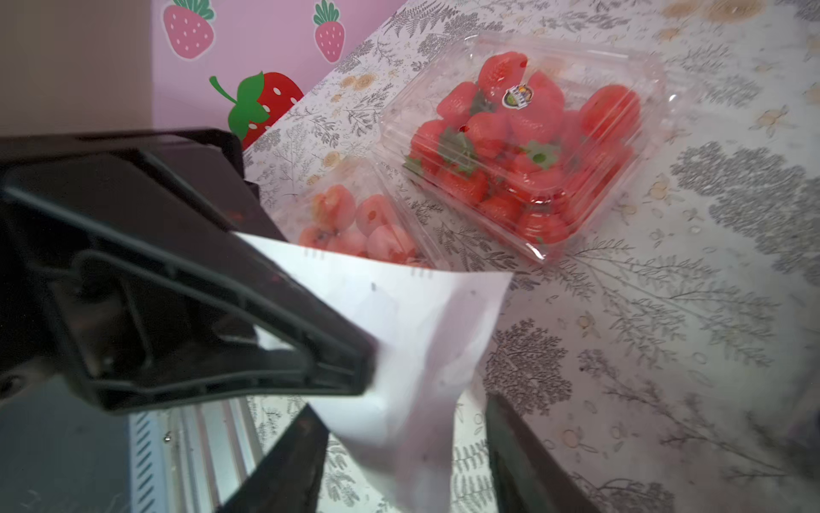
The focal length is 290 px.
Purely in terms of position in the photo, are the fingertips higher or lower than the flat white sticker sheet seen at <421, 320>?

Lower.

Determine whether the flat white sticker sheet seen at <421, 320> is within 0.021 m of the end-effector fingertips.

No.

